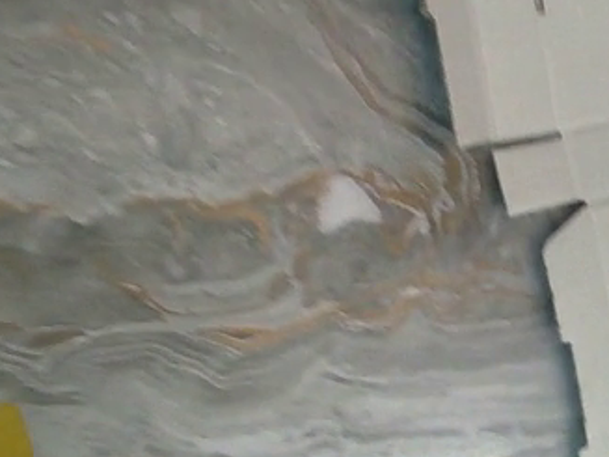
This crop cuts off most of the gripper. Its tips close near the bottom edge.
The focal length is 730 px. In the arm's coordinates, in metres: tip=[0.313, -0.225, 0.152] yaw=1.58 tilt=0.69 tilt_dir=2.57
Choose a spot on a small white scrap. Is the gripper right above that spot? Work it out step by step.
Small white scrap: at (347, 206)
Spot straight below the gripper: (193, 334)
Offset right in the picture ≈ 0.048 m
Offset up in the picture ≈ 0.039 m
Picture right, in the arm's axes = (cos(yaw), sin(yaw)) = (cos(1.58), sin(1.58)) = (-0.009, 1.000)
Picture up, in the arm's axes = (-sin(yaw), cos(yaw)) = (-1.000, -0.009)
Move = offset right * picture right + offset up * picture up = 0.048 * (-0.009, 1.000) + 0.039 * (-1.000, -0.009) = (-0.039, 0.048) m
Goal = tip + move = (0.313, -0.225) + (-0.039, 0.048) = (0.274, -0.177) m
Length of the move = sqrt((-0.039)^2 + 0.048^2) = 0.062 m
Lined up (within 0.02 m)? 0.062 >= 0.02, so no
